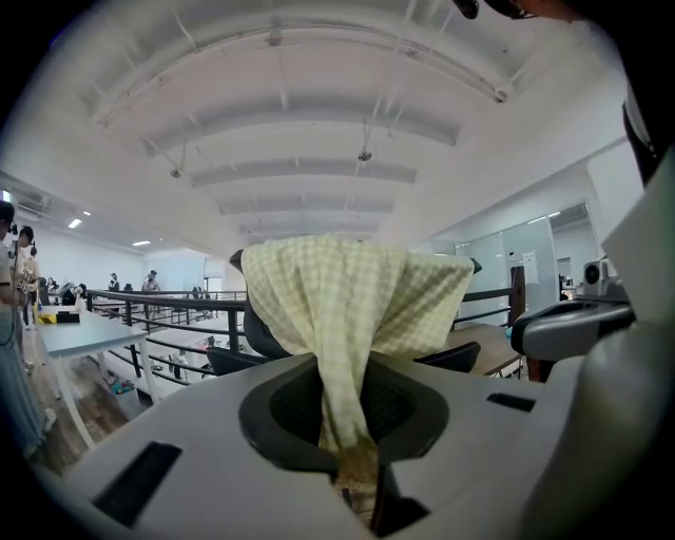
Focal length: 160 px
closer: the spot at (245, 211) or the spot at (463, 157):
The spot at (463, 157)
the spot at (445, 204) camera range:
8.8 feet
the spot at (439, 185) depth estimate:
9.0 feet
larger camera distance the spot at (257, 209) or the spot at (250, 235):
The spot at (250, 235)
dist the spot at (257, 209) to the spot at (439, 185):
15.3 feet
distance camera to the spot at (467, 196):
7.0 feet
